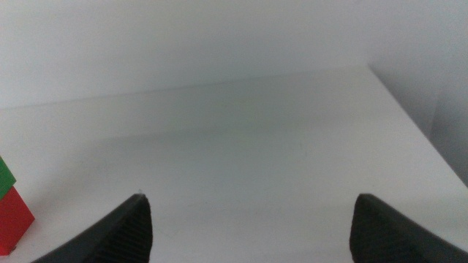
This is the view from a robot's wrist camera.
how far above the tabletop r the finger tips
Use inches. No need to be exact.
~6 in
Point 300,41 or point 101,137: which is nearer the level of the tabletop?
Point 101,137
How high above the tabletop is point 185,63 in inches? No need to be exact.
~2 in
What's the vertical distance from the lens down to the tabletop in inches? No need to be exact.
~10 in
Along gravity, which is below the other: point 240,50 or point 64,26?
Point 240,50
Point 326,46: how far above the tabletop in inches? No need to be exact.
~2 in
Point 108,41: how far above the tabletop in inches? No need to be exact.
~4 in
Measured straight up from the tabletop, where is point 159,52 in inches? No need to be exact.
~3 in
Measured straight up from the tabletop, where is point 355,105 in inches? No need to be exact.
~0 in
